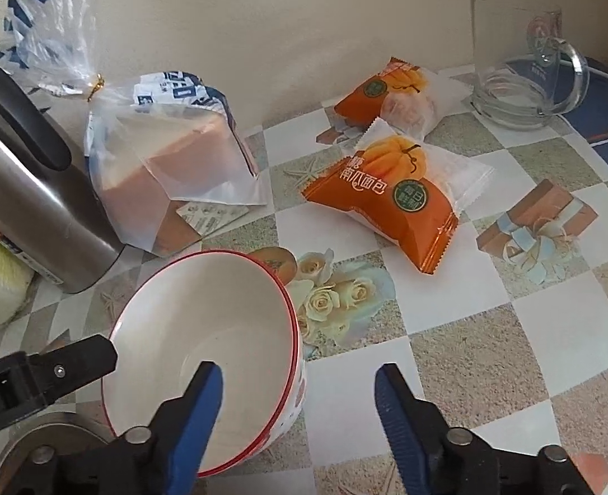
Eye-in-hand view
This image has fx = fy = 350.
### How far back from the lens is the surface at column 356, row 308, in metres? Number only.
0.20

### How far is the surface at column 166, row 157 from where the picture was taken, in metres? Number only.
0.21

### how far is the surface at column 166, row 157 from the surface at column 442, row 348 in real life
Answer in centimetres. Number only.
20

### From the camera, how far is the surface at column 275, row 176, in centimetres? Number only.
30

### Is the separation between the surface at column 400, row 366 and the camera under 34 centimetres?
yep

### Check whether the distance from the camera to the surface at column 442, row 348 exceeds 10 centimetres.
yep

